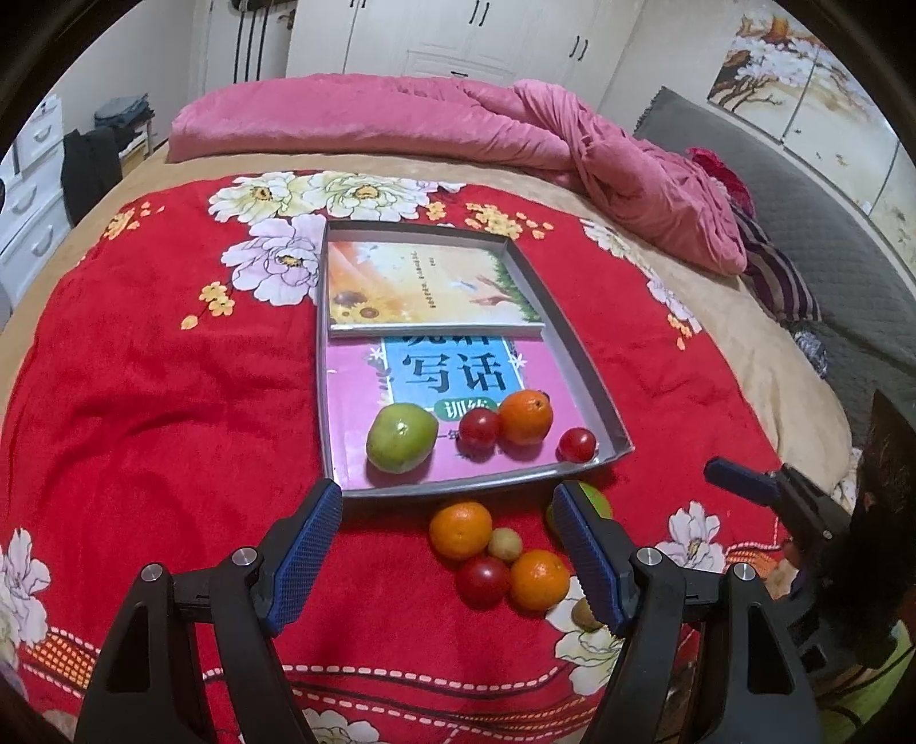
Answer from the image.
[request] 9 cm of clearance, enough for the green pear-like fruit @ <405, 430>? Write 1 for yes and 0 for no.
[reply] 1
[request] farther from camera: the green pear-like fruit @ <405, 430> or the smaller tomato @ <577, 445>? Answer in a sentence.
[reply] Between the smaller tomato @ <577, 445> and the green pear-like fruit @ <405, 430>, the one that lies farther from the camera is the smaller tomato.
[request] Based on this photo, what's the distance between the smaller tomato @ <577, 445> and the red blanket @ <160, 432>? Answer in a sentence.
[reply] The red blanket @ <160, 432> lies at a distance from the smaller tomato @ <577, 445> of about 31.8 cm.
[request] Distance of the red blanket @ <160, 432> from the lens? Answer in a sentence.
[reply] From the lens, the red blanket @ <160, 432> is about 19.8 cm away.
